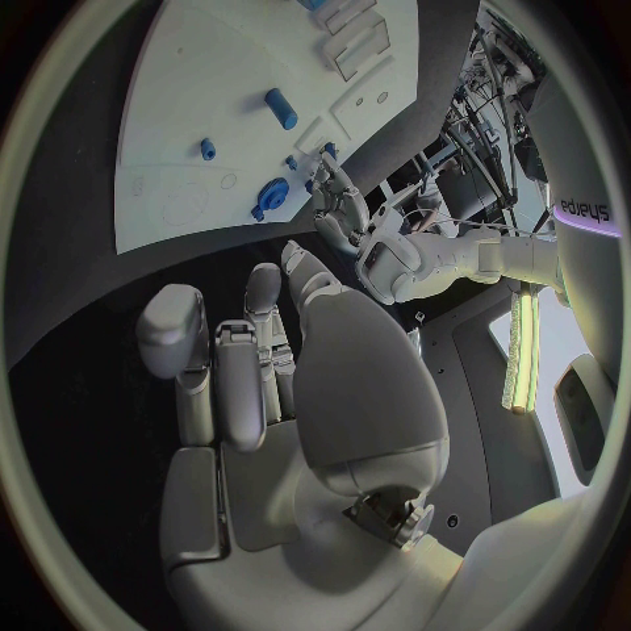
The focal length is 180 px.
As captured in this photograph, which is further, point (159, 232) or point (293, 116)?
point (159, 232)

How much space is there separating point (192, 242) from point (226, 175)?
117 millimetres

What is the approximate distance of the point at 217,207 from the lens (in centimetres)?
21.9

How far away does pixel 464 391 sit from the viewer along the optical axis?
1.310 meters

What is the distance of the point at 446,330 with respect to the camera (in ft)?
6.846

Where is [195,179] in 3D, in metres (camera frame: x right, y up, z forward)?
(-0.129, 0.121, 0.151)

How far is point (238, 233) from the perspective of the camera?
0.329 m

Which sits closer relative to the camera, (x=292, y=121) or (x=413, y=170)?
(x=292, y=121)

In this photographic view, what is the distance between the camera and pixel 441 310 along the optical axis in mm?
2362

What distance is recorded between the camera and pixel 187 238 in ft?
0.736

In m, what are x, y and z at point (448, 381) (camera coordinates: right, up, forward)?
(1.488, -0.582, 1.517)

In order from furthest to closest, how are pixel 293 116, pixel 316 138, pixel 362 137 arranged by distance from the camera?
pixel 362 137, pixel 316 138, pixel 293 116

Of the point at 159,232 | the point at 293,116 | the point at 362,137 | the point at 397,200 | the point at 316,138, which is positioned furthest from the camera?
the point at 397,200

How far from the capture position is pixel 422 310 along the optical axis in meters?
2.444

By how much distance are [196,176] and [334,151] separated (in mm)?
211

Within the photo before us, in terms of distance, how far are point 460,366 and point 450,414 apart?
21.47 inches

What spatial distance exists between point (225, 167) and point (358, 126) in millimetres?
225

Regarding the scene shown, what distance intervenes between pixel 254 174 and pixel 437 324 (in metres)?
2.924

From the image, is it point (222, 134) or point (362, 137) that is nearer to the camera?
point (222, 134)

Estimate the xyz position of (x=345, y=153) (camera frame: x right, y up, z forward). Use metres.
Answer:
(0.067, 0.256, 0.291)

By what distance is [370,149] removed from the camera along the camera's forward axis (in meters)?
0.335

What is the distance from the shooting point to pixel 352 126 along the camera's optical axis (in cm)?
22.5

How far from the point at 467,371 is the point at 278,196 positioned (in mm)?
2193
